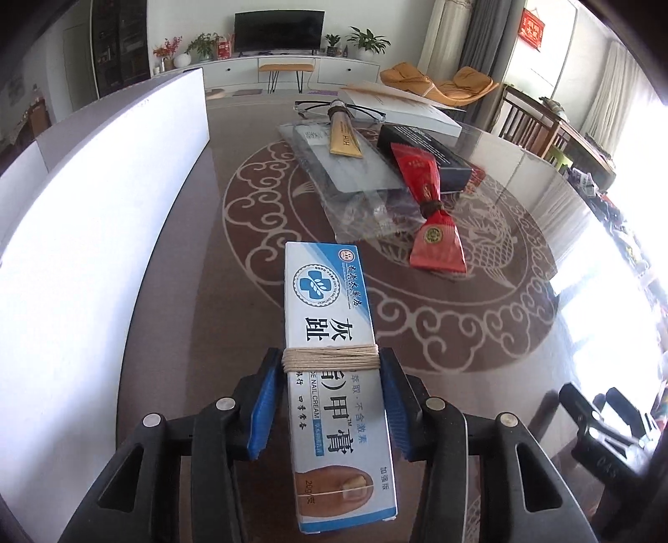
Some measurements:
1. Compute the norm of the vector from the tabletop at (480, 343) to the surface at (345, 256). Reply in plain English.
A straight line from the tabletop at (480, 343) to the surface at (345, 256) would be 10.7cm long.
2. Locate the red packet with one point.
(430, 209)
3. Depth order question: does the surface at (197, 379) come after the surface at (439, 94) going away from the camera? (yes/no)
No
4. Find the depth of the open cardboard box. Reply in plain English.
I'd need a view that shows the open cardboard box, and this one doesn't.
5. Is the gold tube farther from the camera than the surface at (332, 93)? (yes/no)
No
6. Quick one: the surface at (340, 138) or the surface at (334, 206), which is farther out from the camera? Reply in plain English.
Seen from the camera, of the surface at (334, 206) and the surface at (340, 138) the further one is the surface at (340, 138).
7. Work out how far the black box is from the camera's viewpoint. Reply in plain English.
From the lens, the black box is about 21.5cm away.
